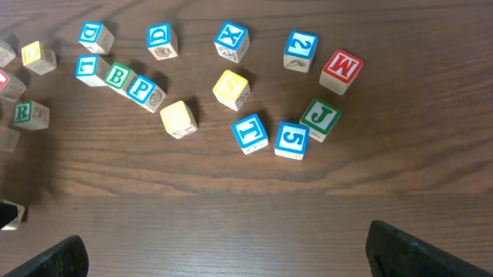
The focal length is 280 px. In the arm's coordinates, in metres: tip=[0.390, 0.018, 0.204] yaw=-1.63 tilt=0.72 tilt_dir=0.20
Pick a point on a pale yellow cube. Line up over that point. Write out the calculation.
Pale yellow cube: pixel (179, 117)
Going straight down, the gripper lands at: (260, 234)
Error right in the picture ≈ -0.085 m
Error up in the picture ≈ 0.126 m
Picture right, in the arm's axes = (cos(yaw), sin(yaw)) = (cos(-1.63), sin(-1.63)) = (-0.059, -0.998)
Picture up, in the arm's axes = (-sin(yaw), cos(yaw)) = (0.998, -0.059)
Move = error right × picture right + error up × picture up = -0.085 × (-0.059, -0.998) + 0.126 × (0.998, -0.059) = (0.131, 0.077) m
Target = tip + move = (0.390, 0.018) + (0.131, 0.077) = (0.521, 0.095) m
Length of the move = √(0.131² + 0.077²) = 0.152 m
Lined up before the move (within 0.02 m)? 0.152 ≥ 0.02, so no
